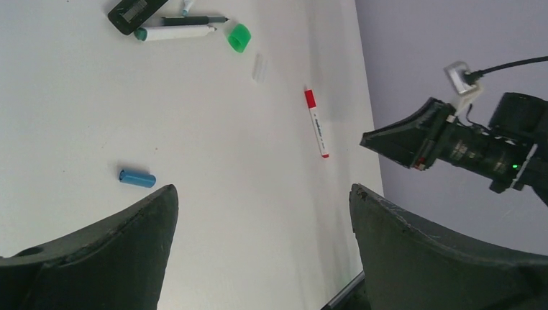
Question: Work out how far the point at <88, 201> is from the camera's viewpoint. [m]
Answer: ~0.25 metres

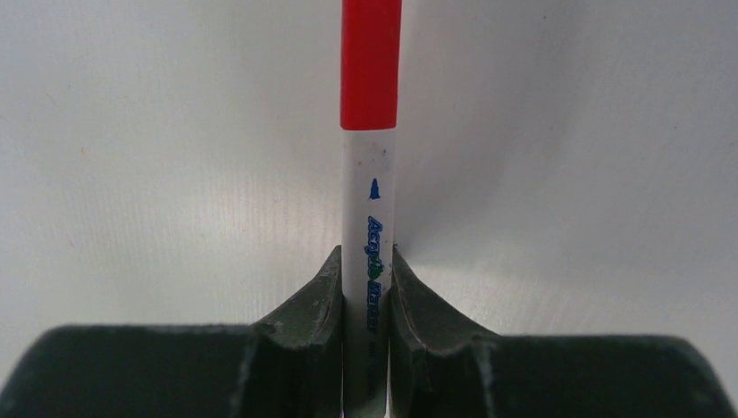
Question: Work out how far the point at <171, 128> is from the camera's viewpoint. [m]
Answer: ~0.15 metres

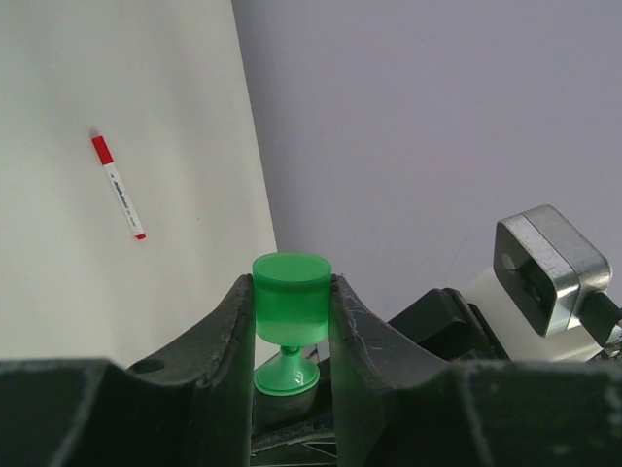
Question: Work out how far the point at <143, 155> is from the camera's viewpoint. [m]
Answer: ~0.50 metres

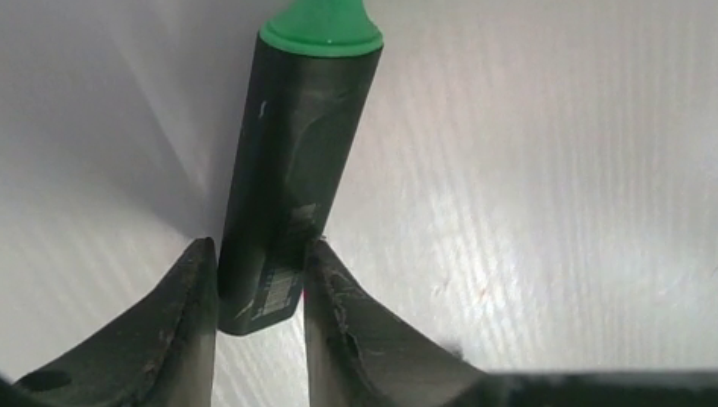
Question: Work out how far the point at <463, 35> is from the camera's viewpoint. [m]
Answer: ~0.14 metres

